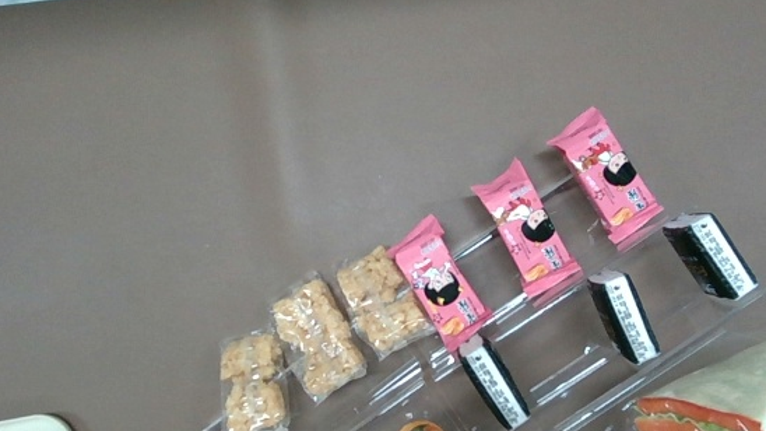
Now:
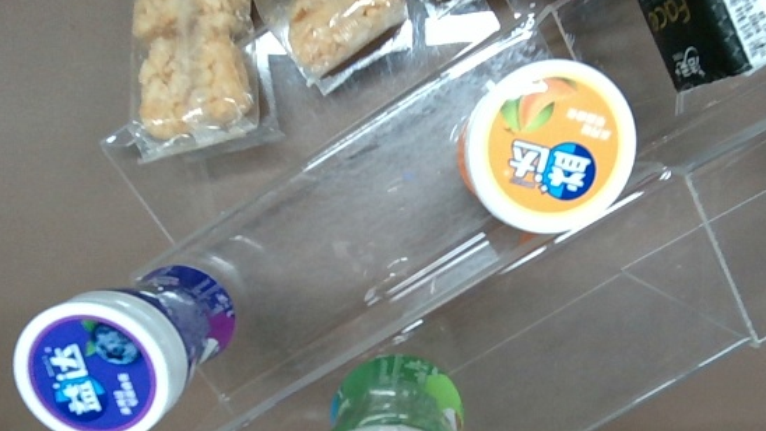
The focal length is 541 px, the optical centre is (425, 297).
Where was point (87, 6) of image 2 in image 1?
[191, 354]
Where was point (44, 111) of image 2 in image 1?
[164, 410]
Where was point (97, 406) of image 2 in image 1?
out of view
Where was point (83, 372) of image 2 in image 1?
out of view
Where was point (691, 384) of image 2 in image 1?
out of view
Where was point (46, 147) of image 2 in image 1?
[165, 430]
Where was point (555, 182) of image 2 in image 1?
out of view
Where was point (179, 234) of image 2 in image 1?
out of view
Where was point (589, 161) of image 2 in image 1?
out of view
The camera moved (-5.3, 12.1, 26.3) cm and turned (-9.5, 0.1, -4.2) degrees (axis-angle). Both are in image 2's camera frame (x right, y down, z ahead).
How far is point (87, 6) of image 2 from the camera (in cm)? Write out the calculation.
In image 1: (191, 354)
Lens distortion: small
Without the rotation = (191, 354) rotated by (9.5, -0.1, 4.2) degrees = (190, 247)
Shift in y = 247 - 6 = 241 px
Pixels from centre = 247 - 297 = -50 px
Depth = (focal length * move down - pixels from centre * move ahead) / shift = (541 * 12.1 - (-50) * 26.3) / 241 = (6546.1 - (-1315)) / 241 = 7861.1 / 241 = 32.6 cm
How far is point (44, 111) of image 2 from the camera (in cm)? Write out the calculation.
In image 1: (164, 410)
Lens distortion: small
Without the rotation = (164, 410) rotated by (9.5, -0.1, 4.2) degrees = (163, 300)
Shift in y = 300 - 111 = 189 px
Pixels from centre = 300 - 297 = 3 px
Depth = (focal length * move down - pixels from centre * move ahead) / shift = (541 * 12.1 - 3 * 26.3) / 189 = (6546.1 - 78.9) / 189 = 6467.2 / 189 = 34.2 cm
